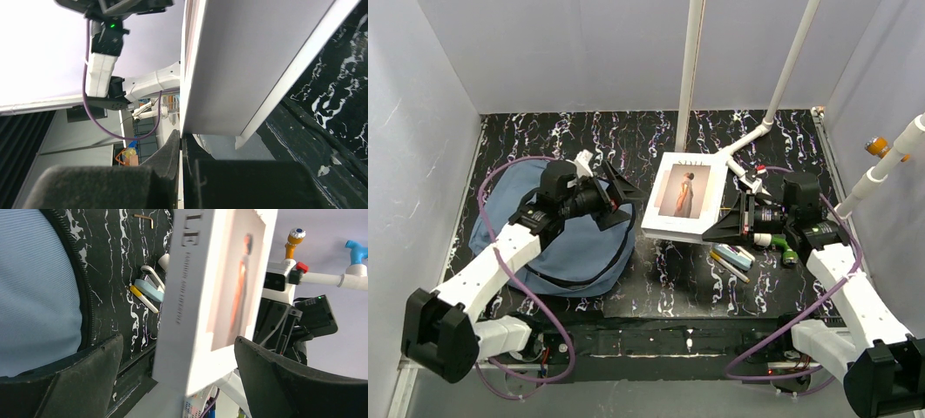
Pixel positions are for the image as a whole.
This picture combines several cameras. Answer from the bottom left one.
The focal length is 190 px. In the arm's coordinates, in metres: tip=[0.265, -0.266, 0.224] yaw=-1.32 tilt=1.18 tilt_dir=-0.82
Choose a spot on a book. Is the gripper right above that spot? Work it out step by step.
Book: at (204, 296)
Spot straight below the gripper: (27, 299)
Offset right in the image ≈ 0.021 m
Offset up in the image ≈ 0.030 m
Image right, in the arm's axes = (cos(yaw), sin(yaw)) = (cos(-1.32), sin(-1.32)) = (0.248, -0.969)
Image up, in the arm's axes = (-sin(yaw), cos(yaw)) = (0.969, 0.248)
Move = offset right × image right + offset up × image up = 0.021 × (0.248, -0.969) + 0.030 × (0.969, 0.248) = (0.034, -0.013) m
Target = tip + move = (0.265, -0.266) + (0.034, -0.013) = (0.299, -0.279) m
Distance to move = √(0.034² + (-0.013)²) = 0.036 m
Lined up (within 0.02 m)? 0.036 ≥ 0.02, so no
